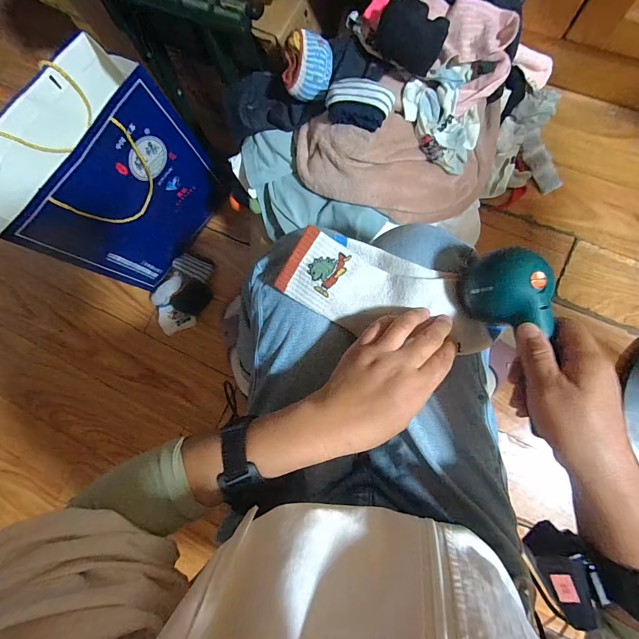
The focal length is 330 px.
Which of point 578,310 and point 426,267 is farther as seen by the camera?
point 578,310

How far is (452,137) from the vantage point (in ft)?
1.67

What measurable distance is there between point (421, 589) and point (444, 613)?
18 mm

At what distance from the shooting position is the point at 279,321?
35.5 centimetres

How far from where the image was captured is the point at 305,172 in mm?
509

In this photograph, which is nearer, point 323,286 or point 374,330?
point 374,330

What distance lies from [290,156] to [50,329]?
766 millimetres

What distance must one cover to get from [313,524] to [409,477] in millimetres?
165

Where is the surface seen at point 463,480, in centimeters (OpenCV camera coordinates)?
(14.4, 16.2, 33.4)

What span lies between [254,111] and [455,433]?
554 millimetres

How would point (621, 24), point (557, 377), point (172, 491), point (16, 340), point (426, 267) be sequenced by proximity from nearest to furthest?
1. point (557, 377)
2. point (172, 491)
3. point (426, 267)
4. point (621, 24)
5. point (16, 340)

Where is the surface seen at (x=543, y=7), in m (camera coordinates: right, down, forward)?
(0.435, -0.606, 0.646)

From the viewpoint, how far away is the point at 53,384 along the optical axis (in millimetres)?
804

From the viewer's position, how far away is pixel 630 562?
0.715ft

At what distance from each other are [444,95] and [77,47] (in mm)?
555

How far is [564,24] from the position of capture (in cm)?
64.9

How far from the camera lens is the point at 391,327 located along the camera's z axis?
28.8 centimetres

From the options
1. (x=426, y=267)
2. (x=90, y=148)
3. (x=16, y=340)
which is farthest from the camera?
(x=16, y=340)

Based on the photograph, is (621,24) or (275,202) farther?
(621,24)

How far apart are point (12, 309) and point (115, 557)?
90.8 centimetres

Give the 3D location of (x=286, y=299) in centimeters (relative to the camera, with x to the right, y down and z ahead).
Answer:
(-3.5, -2.1, 34.9)

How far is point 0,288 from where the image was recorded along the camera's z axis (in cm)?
85.8

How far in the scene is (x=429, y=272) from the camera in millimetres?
326
